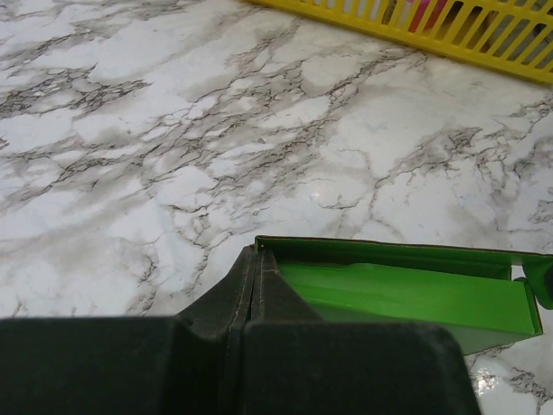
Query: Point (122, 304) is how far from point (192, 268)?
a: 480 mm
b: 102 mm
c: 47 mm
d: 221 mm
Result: c
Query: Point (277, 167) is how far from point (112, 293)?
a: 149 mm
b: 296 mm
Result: a
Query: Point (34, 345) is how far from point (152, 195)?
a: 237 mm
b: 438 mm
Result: a
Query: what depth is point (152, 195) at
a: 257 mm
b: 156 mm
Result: a
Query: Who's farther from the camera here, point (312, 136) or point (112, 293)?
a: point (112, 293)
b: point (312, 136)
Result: b
